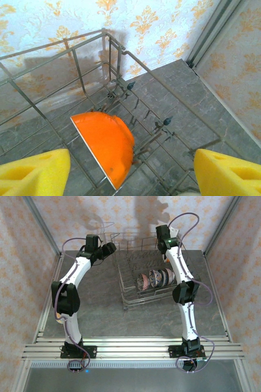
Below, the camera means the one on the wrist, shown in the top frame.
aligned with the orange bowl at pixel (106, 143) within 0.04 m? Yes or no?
no
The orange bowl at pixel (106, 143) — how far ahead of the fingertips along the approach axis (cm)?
7.6 cm forward.
